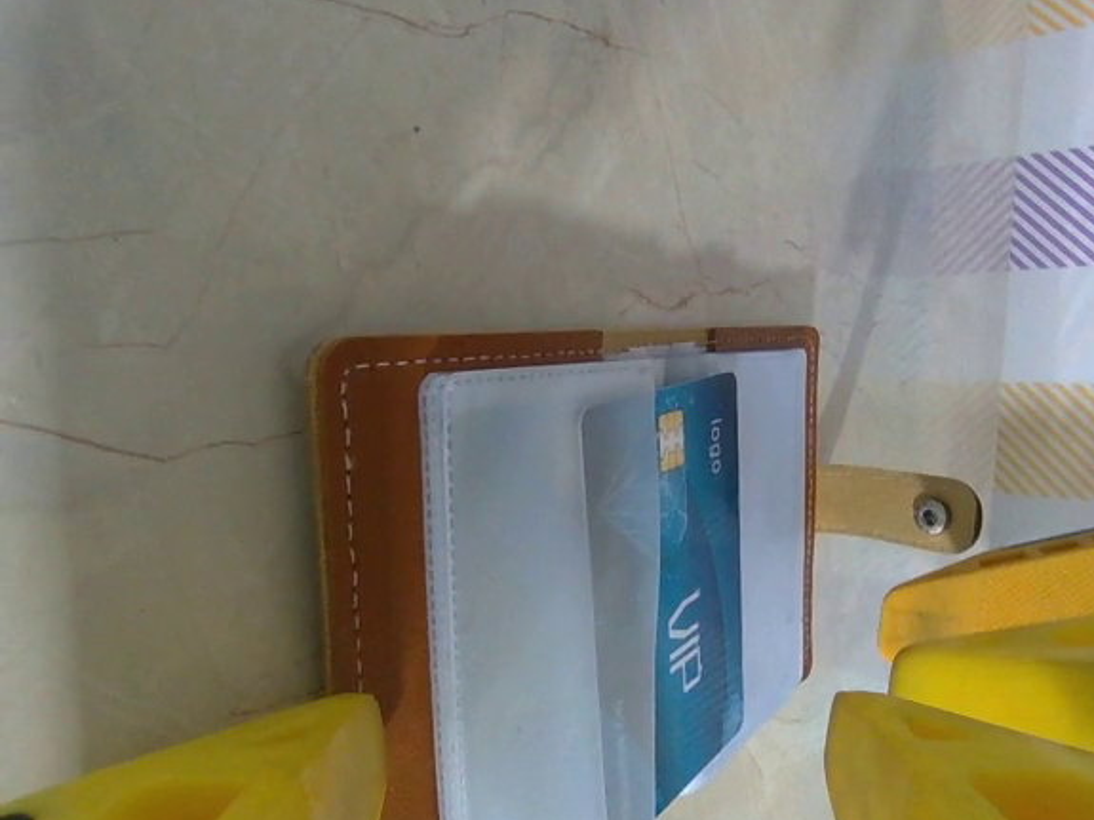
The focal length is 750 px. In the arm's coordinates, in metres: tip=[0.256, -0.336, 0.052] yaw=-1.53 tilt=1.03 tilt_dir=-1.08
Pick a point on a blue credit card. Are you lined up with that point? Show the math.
Blue credit card: at (699, 668)
Going straight down, the gripper lands at: (472, 695)
Gap right in the picture: about 0.065 m
Gap up in the picture: about -0.016 m (as if seen from straight overhead; perspective puts the point's pixel above the landing spot)
Picture right, in the arm's axes = (cos(yaw), sin(yaw)) = (cos(-1.53), sin(-1.53)) = (0.041, -0.999)
Picture up, in the arm's axes = (-sin(yaw), cos(yaw)) = (0.999, 0.041)
Move = gap right * picture right + gap up * picture up = 0.065 * (0.041, -0.999) + (-0.016) * (0.999, 0.041) = (-0.013, -0.066) m
New position = tip + move = (0.256, -0.336) + (-0.013, -0.066) = (0.243, -0.402) m
Length of the move = sqrt((-0.013)^2 + (-0.066)^2) = 0.067 m
Lined up (within 0.02 m)? 0.067 >= 0.02, so no
